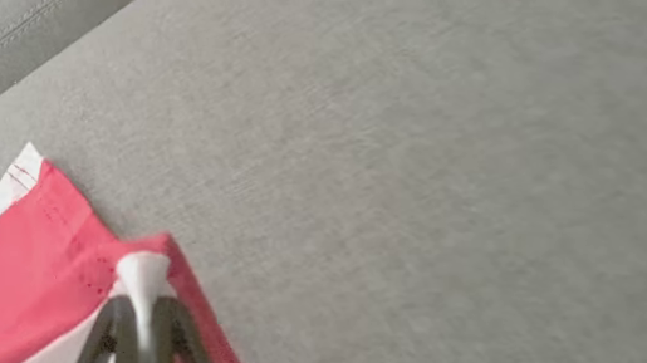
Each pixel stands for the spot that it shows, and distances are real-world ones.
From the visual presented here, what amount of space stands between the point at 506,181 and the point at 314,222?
5.5 centimetres

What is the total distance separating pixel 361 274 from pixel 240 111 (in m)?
0.09

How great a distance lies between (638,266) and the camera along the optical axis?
17.7 centimetres

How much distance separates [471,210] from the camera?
0.648ft

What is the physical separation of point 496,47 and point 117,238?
144 millimetres

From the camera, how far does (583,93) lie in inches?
8.38

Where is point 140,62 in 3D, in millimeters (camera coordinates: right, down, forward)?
(-86, -58, 296)

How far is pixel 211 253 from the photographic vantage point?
211mm

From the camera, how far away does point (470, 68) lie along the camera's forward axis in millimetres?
230

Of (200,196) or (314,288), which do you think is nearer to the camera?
(314,288)

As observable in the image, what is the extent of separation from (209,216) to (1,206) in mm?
105

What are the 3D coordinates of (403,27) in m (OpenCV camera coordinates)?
(0.027, -0.055, 0.251)

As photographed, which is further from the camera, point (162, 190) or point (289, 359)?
point (162, 190)

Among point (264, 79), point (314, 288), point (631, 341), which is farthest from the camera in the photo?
point (264, 79)

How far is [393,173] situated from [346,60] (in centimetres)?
5.8

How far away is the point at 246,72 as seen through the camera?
0.26 metres

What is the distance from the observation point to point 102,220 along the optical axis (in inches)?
9.11

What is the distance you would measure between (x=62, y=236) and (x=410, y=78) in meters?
0.14

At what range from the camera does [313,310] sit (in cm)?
18.9

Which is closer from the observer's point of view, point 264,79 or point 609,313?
point 609,313

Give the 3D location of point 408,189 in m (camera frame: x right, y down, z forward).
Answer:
(0.025, 0.003, 0.207)

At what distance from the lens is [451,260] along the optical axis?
7.46 inches

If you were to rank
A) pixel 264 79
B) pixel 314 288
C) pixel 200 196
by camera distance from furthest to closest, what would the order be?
pixel 264 79 → pixel 200 196 → pixel 314 288
